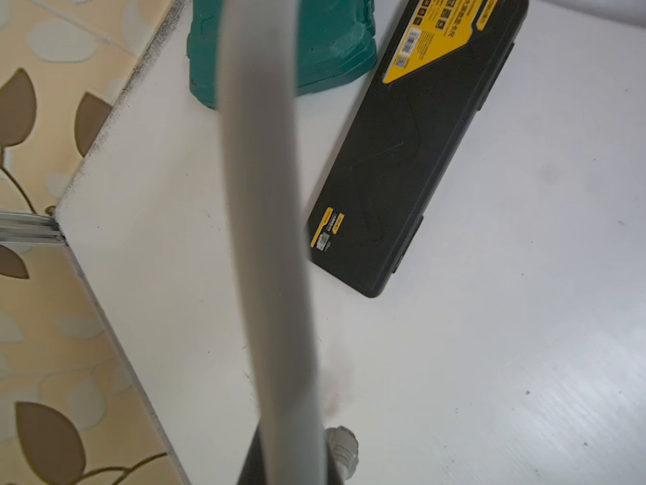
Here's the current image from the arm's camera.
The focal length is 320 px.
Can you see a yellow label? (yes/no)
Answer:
yes
